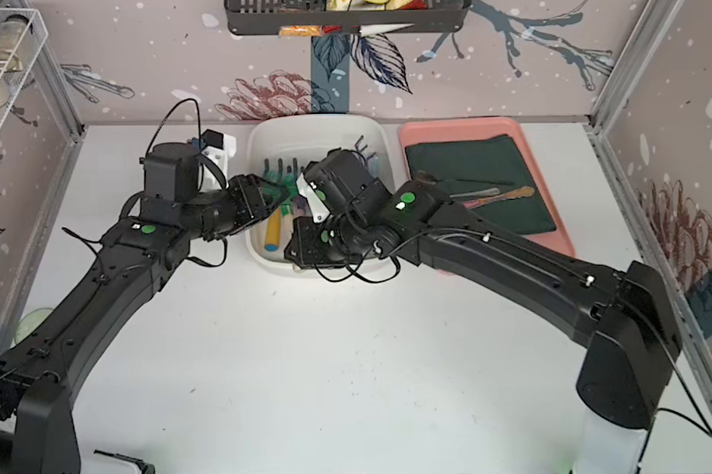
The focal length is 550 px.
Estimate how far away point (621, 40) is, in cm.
113.3
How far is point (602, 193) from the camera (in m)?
1.114
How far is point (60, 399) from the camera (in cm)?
42.2
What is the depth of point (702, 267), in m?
0.964
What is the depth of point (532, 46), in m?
1.166
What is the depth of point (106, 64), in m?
1.178
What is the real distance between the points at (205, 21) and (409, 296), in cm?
65.7
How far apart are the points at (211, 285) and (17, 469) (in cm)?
56.2
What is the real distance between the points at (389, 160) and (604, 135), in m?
0.570
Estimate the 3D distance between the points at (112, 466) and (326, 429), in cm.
33.4
